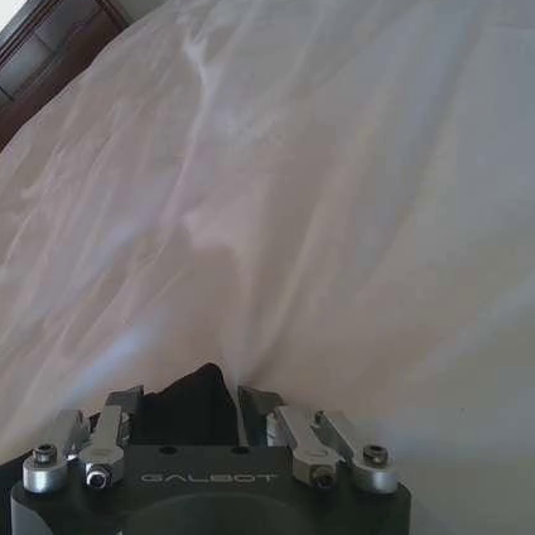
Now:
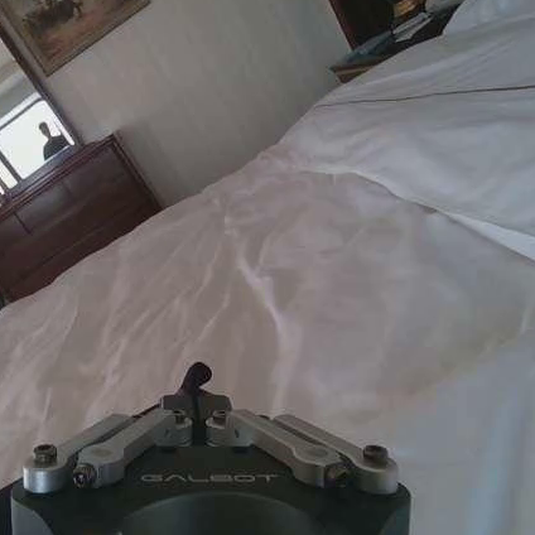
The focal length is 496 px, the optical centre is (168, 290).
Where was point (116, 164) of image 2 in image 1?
[88, 0]
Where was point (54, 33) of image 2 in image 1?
out of view
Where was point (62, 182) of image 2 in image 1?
[34, 33]
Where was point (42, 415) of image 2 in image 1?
out of view
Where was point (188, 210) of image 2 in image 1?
[151, 19]
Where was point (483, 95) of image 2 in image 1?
out of view
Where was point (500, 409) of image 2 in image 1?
[431, 53]
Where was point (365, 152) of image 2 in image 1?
out of view
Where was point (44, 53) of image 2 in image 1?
out of view
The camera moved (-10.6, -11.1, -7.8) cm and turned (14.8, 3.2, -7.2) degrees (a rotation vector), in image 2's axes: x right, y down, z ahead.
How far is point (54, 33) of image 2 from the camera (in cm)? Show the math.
Same point in image 1: out of view, so can't triangulate
Estimated depth ≈ 302.4 cm
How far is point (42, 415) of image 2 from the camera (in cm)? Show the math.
Same point in image 1: out of view, so can't triangulate
Estimated depth ≈ 75.2 cm
